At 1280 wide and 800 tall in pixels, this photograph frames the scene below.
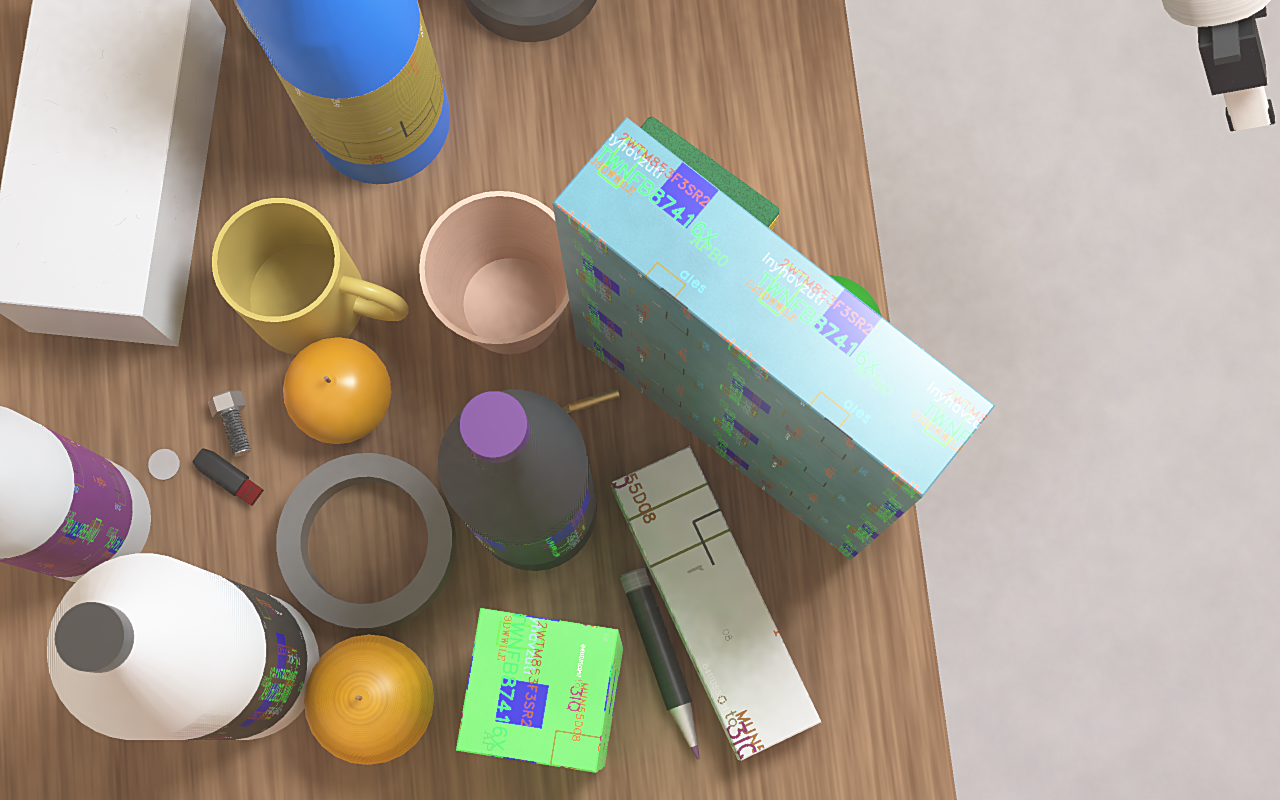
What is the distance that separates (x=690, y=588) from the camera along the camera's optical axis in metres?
1.056

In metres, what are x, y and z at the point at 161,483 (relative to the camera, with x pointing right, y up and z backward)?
(-0.293, -0.051, -1.107)

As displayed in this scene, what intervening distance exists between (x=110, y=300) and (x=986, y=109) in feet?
3.632

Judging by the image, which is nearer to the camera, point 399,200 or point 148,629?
point 148,629

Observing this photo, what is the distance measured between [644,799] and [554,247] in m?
0.331

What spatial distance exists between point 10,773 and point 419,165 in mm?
441

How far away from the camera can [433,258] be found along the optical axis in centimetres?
105.3

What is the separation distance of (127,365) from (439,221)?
0.759ft

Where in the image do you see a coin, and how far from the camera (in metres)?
[164,464], 1.107 metres

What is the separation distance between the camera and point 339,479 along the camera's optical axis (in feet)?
3.553

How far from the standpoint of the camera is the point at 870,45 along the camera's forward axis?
1.905 metres

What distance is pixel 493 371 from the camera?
111.9cm

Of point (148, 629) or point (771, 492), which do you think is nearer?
point (148, 629)

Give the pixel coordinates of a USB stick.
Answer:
(227, 476)

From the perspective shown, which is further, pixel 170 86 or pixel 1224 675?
pixel 1224 675

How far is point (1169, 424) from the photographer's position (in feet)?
6.002

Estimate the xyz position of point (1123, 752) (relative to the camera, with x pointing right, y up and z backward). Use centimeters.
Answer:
(47.3, -34.5, -177.0)

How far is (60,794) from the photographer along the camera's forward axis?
42.25 inches

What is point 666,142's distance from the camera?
1.113m
